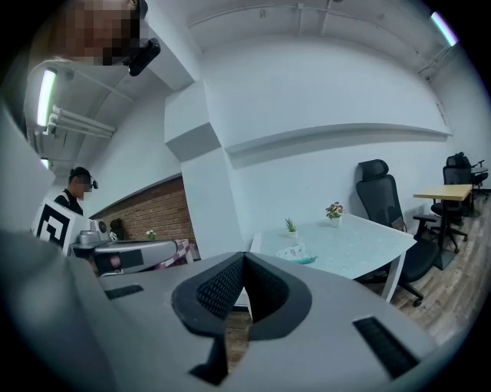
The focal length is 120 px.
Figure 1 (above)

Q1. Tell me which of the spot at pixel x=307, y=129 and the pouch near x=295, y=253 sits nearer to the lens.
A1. The pouch near x=295, y=253

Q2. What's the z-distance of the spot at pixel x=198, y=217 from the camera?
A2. Approximately 89.1 cm

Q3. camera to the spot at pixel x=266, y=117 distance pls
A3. Approximately 77.8 cm

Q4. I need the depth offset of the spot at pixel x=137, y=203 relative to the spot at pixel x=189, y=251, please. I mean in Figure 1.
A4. Approximately 19.6 cm

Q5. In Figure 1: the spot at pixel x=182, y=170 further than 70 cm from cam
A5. Yes

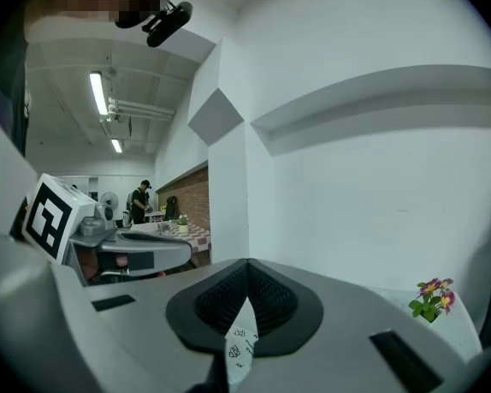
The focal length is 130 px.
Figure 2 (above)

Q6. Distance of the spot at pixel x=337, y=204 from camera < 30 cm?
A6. No

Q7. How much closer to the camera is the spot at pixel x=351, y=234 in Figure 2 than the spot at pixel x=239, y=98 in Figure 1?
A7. 39.3 cm

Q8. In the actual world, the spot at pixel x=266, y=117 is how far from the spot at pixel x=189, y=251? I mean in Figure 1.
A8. Approximately 143.3 cm

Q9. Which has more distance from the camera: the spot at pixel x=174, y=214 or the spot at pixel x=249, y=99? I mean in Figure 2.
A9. The spot at pixel x=174, y=214

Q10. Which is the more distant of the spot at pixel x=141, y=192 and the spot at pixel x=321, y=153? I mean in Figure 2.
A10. The spot at pixel x=141, y=192

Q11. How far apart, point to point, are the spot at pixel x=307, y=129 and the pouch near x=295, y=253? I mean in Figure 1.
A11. Approximately 84.8 cm

